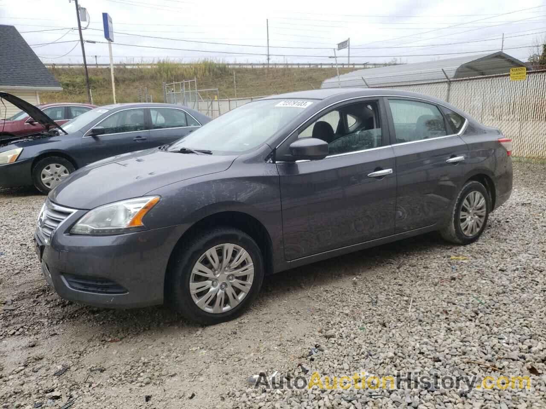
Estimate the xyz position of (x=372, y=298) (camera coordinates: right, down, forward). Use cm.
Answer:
(81, 78, 368)

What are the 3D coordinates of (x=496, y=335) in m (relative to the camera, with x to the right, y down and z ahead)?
(1.51, 0.89, 3.03)

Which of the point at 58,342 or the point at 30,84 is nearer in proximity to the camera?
the point at 58,342

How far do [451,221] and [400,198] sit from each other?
2.96ft

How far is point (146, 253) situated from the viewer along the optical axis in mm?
2910

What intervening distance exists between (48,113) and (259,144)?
10.5 m

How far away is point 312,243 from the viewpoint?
12.0 ft

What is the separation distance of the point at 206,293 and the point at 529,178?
8144mm

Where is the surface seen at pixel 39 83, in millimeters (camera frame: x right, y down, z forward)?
(-11365, -5896, 21828)

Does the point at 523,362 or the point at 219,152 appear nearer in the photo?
the point at 523,362

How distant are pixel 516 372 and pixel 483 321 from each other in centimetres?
61

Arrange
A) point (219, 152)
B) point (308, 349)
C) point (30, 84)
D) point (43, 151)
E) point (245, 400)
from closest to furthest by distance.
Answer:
point (245, 400), point (308, 349), point (219, 152), point (43, 151), point (30, 84)

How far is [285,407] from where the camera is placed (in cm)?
240

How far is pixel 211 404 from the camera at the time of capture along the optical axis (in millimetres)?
2461

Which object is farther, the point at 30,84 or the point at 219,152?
the point at 30,84

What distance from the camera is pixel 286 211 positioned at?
3.46 meters

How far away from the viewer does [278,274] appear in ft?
14.2

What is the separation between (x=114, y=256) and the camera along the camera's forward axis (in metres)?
2.84

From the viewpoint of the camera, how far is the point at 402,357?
2.81 metres

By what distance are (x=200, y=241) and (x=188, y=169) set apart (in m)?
0.55

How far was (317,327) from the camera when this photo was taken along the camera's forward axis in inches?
127

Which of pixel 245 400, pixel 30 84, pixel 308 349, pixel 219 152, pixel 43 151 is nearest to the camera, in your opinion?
pixel 245 400

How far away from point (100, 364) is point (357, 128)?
2.78 m
